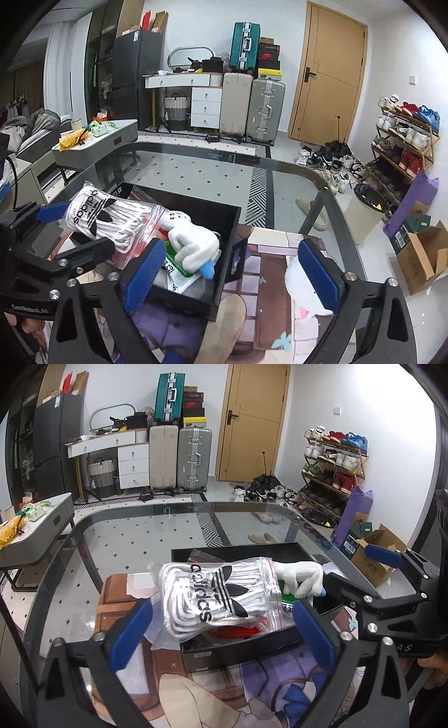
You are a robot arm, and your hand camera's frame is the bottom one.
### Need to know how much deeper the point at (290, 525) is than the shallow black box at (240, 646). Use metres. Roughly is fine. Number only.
0.41

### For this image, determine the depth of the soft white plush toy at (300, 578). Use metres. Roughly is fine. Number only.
0.17

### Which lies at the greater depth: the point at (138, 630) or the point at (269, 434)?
point at (269, 434)

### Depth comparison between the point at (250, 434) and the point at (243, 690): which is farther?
point at (250, 434)

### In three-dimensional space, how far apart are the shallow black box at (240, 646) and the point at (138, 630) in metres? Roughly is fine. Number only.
0.08

